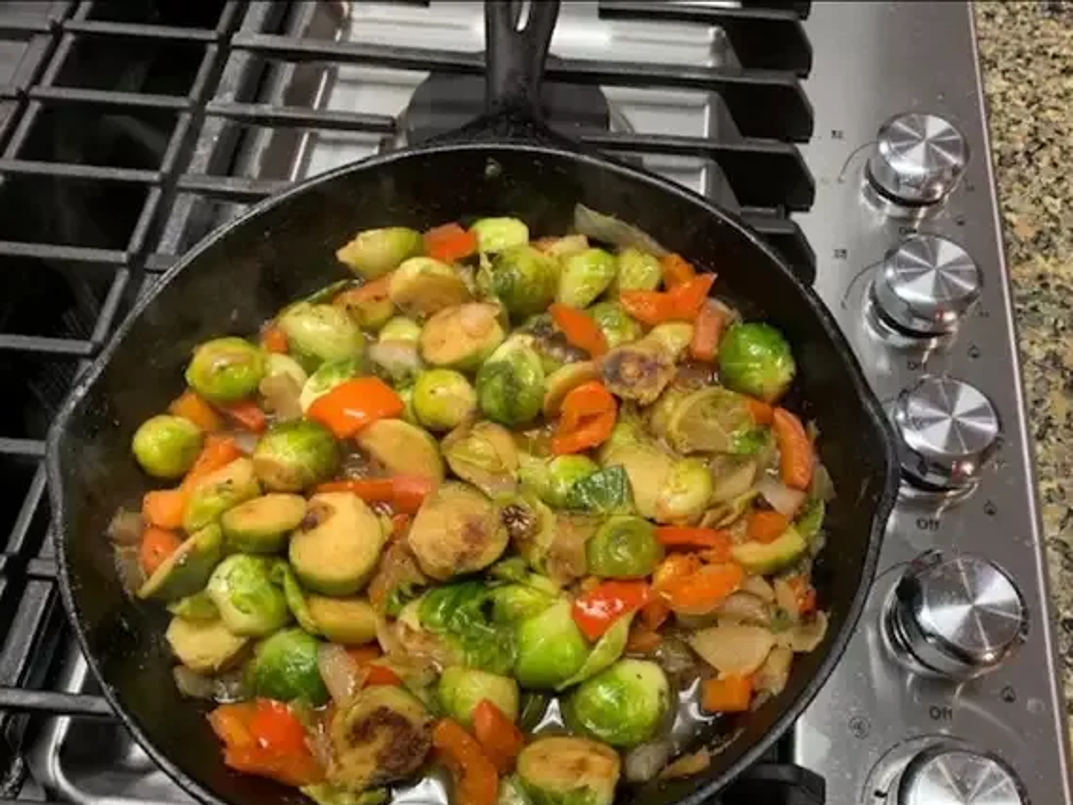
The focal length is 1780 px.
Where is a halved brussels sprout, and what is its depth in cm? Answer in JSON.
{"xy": [620, 703], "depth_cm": 63.4}
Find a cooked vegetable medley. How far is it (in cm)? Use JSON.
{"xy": [484, 520], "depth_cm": 65.4}
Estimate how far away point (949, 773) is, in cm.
58.8
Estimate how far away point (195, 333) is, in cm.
70.8
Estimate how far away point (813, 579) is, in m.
0.678
